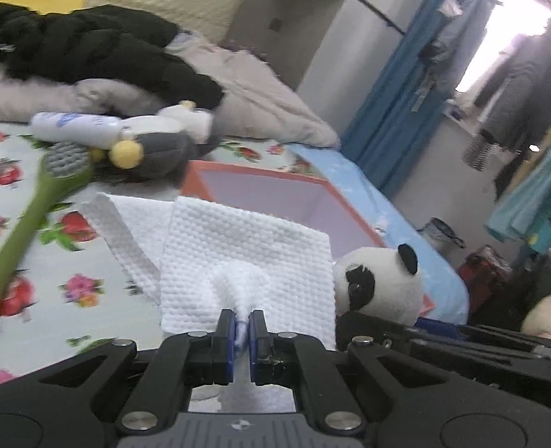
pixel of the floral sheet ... column 13, row 189
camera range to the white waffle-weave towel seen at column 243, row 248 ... 193 millimeters
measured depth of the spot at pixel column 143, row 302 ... 423 millimeters
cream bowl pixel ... Not in view
